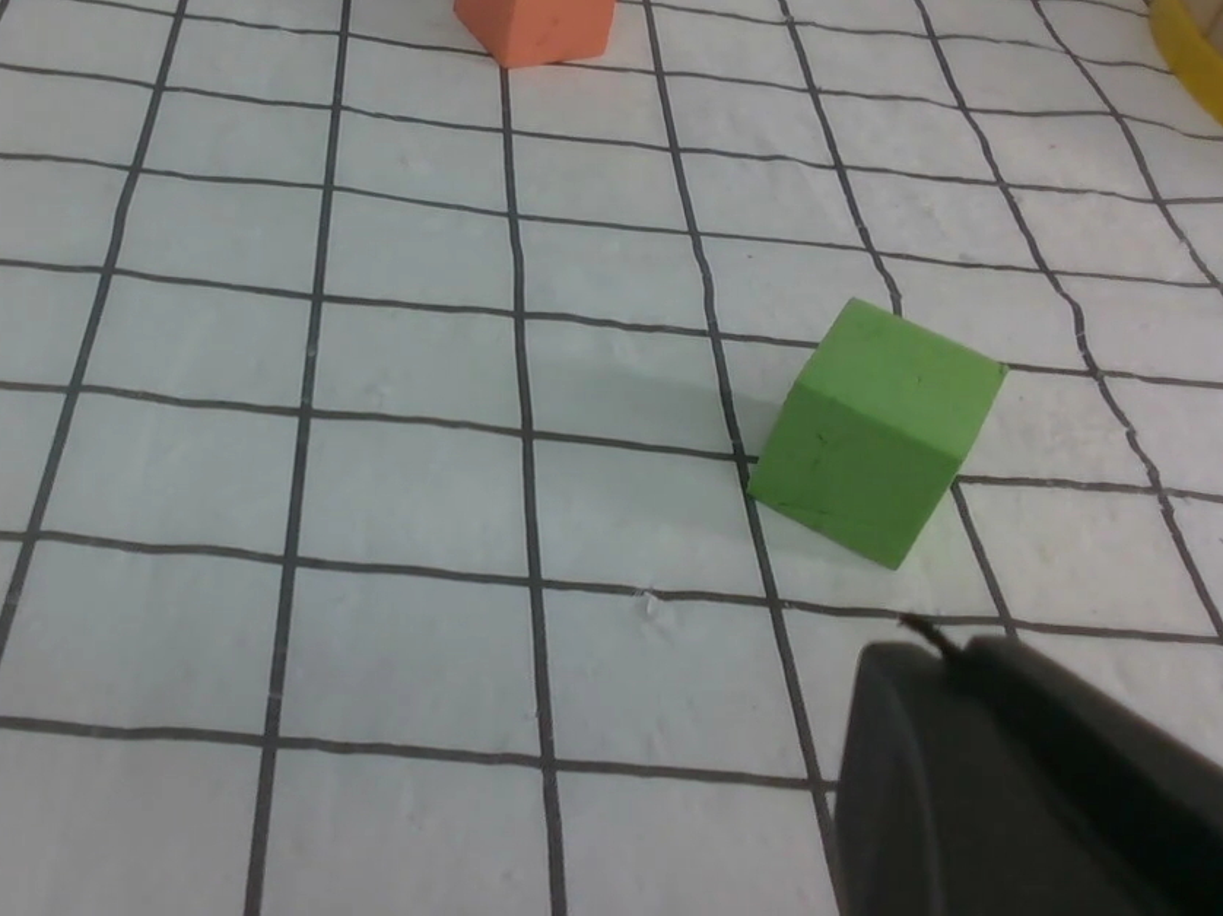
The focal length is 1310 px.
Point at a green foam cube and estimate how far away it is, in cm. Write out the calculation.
Pixel: (873, 449)
Edge pixels: (823, 534), (925, 330)
Span in the image = √((925 - 823)² + (534 - 330)²) = 228 px
Real span ≈ 4.6 cm
Depth = focal length · real span / span in the image = 1310 · 4.6 / 228 = 26.4 cm
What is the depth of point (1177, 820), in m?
0.089
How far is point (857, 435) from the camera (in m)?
0.256
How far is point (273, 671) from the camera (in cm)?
23.1
